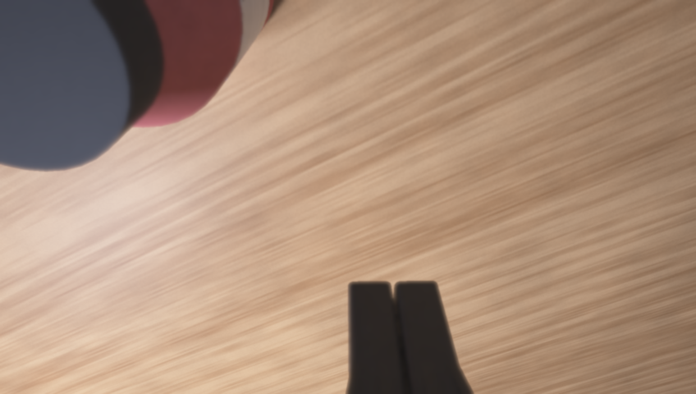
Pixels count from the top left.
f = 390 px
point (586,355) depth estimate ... 25.9 cm.
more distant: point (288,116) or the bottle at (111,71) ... Point (288,116).
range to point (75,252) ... 19.4 cm.
